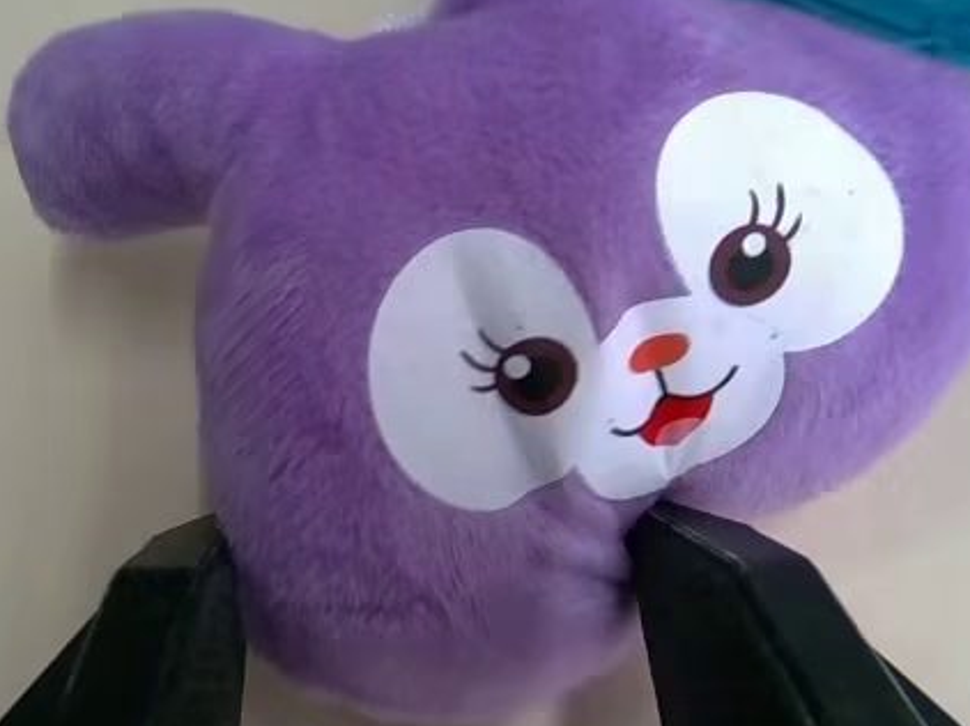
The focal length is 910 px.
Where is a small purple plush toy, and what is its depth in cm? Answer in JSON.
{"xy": [607, 237], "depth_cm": 8.8}
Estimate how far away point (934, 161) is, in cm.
9.4
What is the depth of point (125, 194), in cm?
10.2
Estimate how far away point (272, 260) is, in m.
0.090
